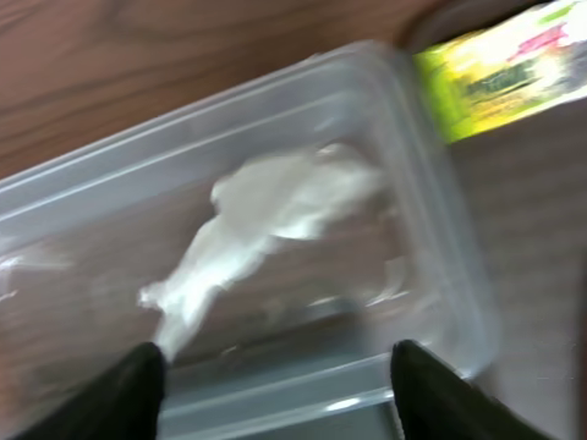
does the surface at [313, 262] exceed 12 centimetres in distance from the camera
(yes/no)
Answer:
yes
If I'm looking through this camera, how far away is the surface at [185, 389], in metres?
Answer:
The depth is 0.261 metres.
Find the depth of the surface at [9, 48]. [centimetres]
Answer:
The surface at [9, 48] sits about 29.0 centimetres away.
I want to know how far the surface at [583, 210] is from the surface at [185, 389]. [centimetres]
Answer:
That's roughly 26.5 centimetres.
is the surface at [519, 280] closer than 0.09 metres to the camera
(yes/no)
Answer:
no
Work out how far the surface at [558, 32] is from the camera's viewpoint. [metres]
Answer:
0.215 metres from the camera.
